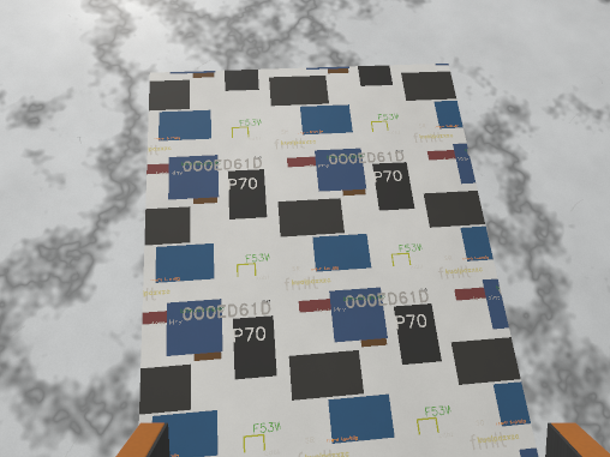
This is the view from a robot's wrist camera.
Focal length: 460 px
the surface at (279,352) depth (from camera)	25.6 cm.
distance the surface at (279,352) to the surface at (316,212)	8.7 cm.
the surface at (169,293) z-depth	26.3 cm.
farther from lens, the surface at (316,212) or the surface at (310,412)	The surface at (316,212).
farther from camera (the surface at (16,164) vs the surface at (352,422))	The surface at (16,164).
